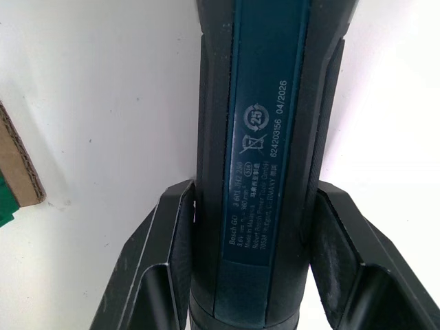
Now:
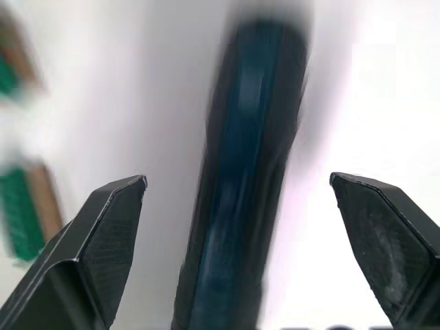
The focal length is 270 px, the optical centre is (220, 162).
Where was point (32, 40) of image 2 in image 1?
out of view
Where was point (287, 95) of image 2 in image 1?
moved
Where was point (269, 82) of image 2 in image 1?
moved
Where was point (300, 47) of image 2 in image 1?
moved
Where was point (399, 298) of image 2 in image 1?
on the gripper
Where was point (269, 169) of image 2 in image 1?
moved
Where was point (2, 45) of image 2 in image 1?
out of view
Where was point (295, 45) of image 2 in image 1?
moved
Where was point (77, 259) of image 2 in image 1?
on the gripper
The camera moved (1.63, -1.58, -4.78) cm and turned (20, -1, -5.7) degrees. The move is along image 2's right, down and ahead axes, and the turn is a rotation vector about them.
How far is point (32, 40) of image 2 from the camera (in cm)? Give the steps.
In image 1: out of view, so can't triangulate
Estimated depth ≈ 14.8 cm
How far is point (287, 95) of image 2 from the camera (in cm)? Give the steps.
In image 1: it moved, so can't triangulate
Estimated depth ≈ 11.0 cm
